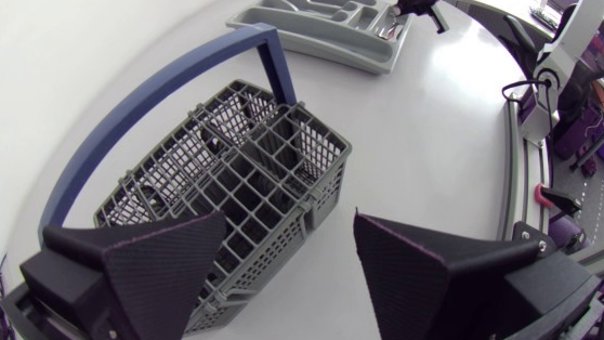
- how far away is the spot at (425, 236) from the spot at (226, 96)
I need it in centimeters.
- Around 23.3 cm, point to point.
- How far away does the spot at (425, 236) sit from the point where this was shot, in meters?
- It's about 0.063 m away.
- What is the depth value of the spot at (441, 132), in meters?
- Maybe 0.336 m.
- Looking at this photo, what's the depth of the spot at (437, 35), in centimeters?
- The depth is 47.7 cm.
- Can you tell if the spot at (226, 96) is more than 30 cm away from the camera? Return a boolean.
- false
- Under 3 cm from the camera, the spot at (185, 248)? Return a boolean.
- false
